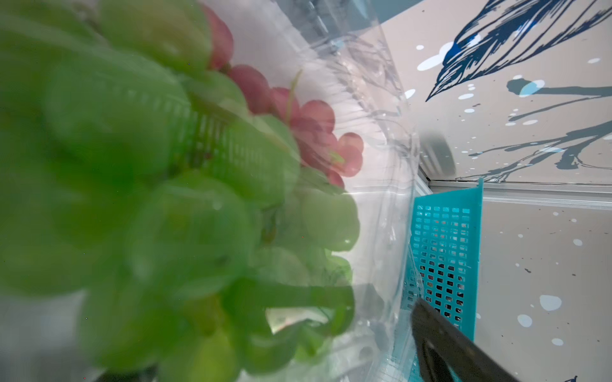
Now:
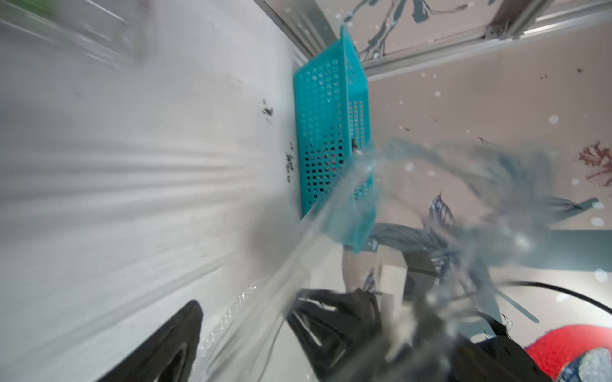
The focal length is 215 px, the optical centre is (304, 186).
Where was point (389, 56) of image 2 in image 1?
[510, 184]
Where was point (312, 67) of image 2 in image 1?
[435, 205]
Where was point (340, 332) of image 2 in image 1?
moved
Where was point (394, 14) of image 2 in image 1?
[532, 159]
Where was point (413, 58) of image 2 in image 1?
[543, 193]
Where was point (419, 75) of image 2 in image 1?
[549, 213]
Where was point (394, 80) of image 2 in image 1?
[513, 208]
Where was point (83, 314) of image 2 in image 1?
out of view
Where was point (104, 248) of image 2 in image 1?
out of view
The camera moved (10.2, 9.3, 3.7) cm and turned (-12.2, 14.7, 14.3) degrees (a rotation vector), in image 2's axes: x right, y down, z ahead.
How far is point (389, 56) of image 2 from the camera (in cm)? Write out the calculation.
In image 1: (510, 184)
Lens distortion: small, but non-square pixels can throw off triangulation
Depth ≈ 57.5 cm
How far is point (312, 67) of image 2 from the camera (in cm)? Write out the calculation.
In image 1: (435, 205)
Lens distortion: small, but non-square pixels can throw off triangulation
Depth ≈ 36.9 cm
